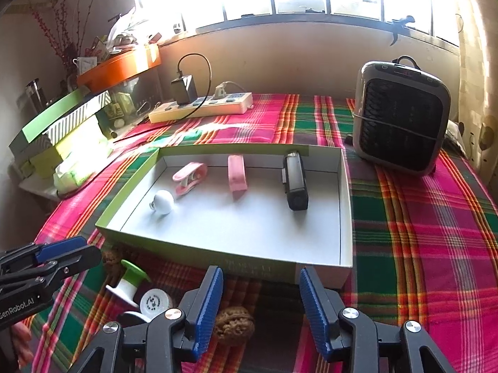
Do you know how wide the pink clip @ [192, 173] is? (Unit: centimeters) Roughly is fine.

Close to 3cm.

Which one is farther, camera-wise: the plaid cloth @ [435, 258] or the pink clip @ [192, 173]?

My answer is the pink clip.

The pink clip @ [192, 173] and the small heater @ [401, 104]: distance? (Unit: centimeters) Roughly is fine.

Just about 25cm.

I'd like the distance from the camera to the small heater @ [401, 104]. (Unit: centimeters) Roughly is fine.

I'd estimate 18cm.

